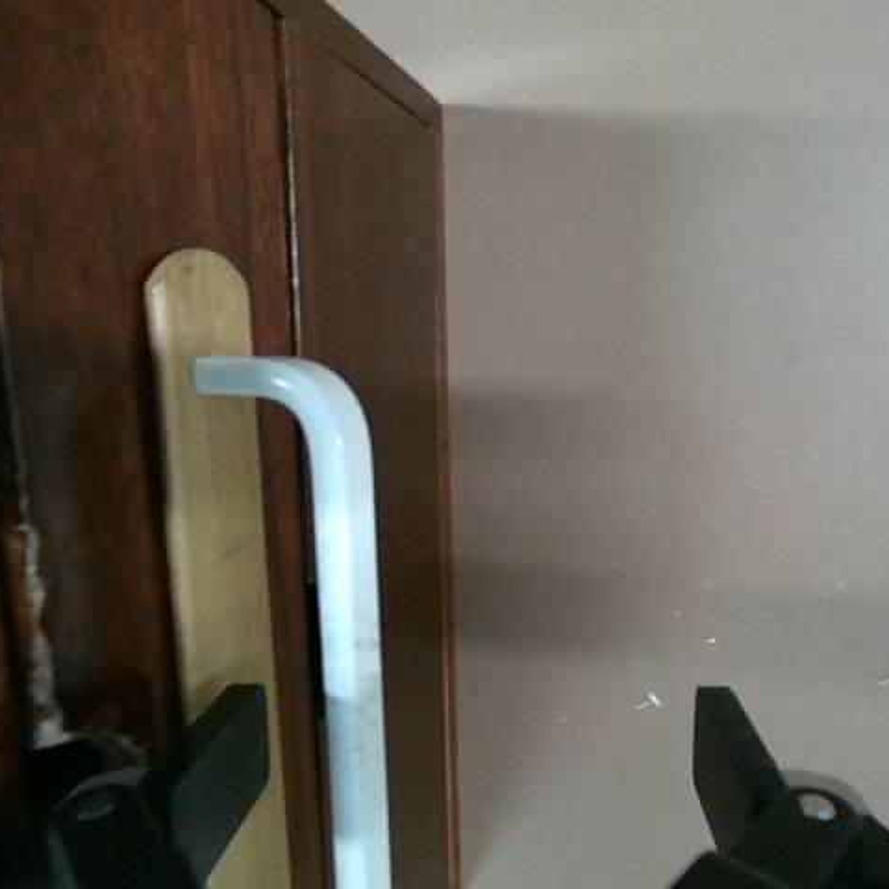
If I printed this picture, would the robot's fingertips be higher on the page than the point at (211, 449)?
No.
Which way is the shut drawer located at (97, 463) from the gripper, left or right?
Left, no doubt.
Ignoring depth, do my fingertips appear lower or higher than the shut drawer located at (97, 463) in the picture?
The fingertips are lower in the picture.
